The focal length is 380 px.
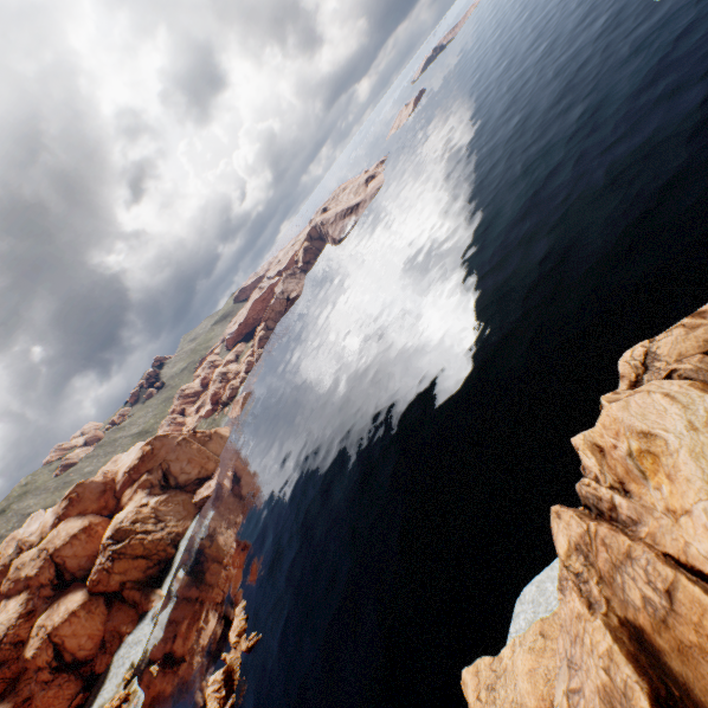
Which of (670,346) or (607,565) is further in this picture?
(670,346)

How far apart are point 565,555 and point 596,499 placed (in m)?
3.46

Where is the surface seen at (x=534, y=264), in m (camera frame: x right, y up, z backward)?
(21.10, 10.45, -44.03)

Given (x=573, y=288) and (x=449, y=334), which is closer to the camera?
(x=573, y=288)

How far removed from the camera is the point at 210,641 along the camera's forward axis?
184 feet

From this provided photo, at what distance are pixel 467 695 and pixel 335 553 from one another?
21317 mm

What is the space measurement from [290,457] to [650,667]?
63.6 meters

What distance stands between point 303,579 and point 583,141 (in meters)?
66.8

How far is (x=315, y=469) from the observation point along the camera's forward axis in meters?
59.5

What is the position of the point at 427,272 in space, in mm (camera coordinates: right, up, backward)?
(13092, 14310, -66493)

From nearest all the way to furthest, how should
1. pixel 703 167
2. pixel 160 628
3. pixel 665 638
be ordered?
pixel 665 638
pixel 703 167
pixel 160 628

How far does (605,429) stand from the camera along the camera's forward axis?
13.3 m

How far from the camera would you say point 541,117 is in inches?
2542

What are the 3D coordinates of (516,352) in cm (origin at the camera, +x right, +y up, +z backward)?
(1662, 20, -3858)

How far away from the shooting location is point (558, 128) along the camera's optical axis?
57740 millimetres

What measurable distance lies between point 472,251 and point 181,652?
78.4 m

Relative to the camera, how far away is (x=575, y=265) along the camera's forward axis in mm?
38612

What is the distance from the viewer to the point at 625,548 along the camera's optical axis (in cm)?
1166

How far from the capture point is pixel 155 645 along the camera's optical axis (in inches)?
2818

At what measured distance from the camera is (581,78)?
6061 cm

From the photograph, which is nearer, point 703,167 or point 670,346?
point 670,346

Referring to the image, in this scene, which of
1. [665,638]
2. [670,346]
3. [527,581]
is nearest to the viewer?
[665,638]

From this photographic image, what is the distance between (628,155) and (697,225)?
53.5ft
